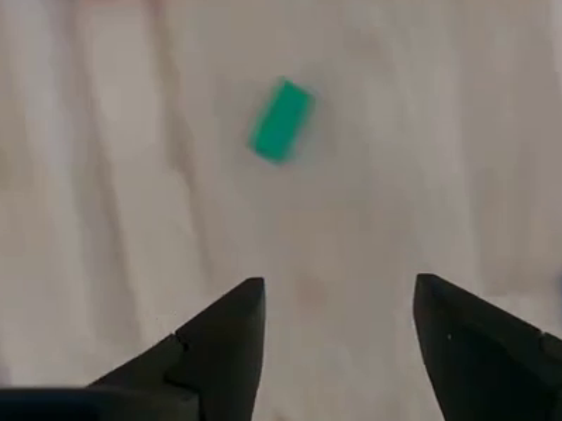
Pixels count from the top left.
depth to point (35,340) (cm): 27.2
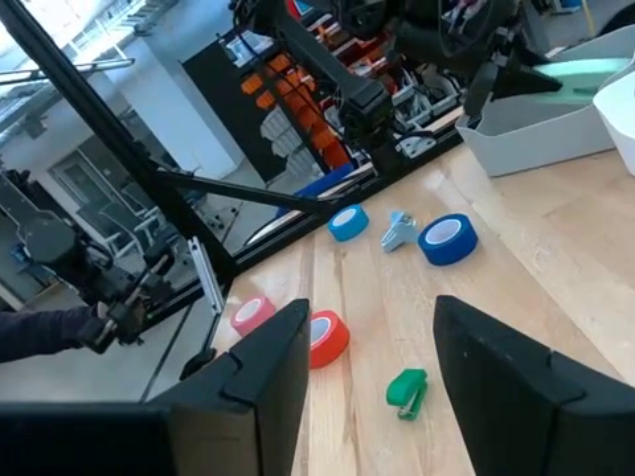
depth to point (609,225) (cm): 36.3
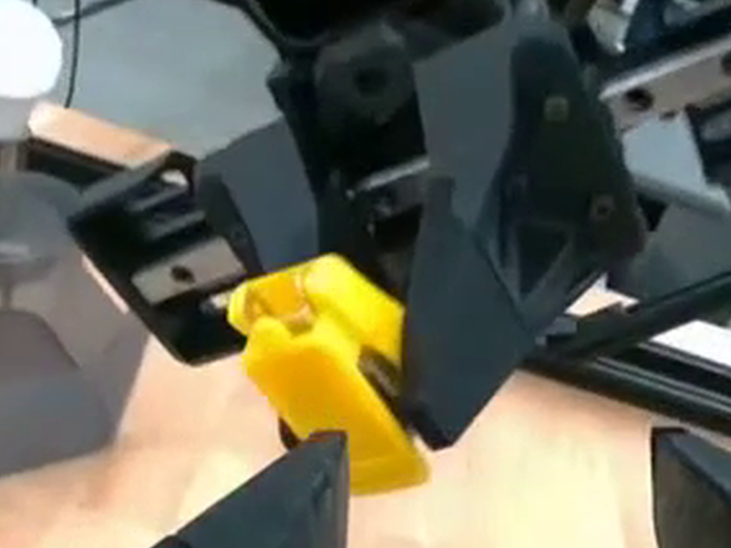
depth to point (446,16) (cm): 18.8
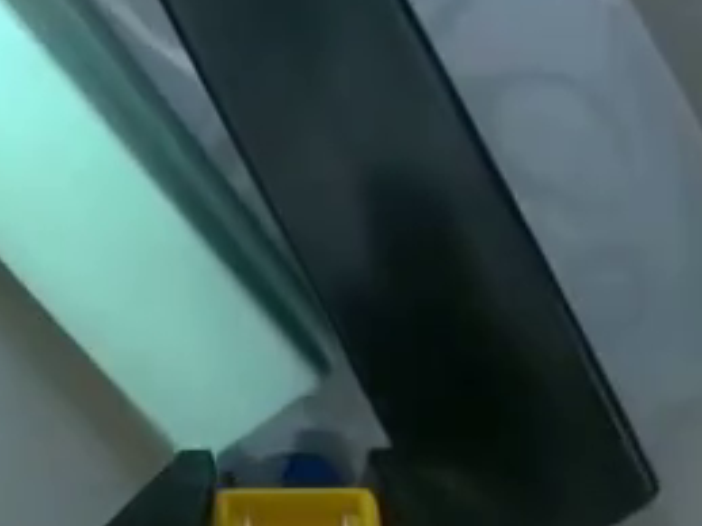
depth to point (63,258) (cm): 13.1
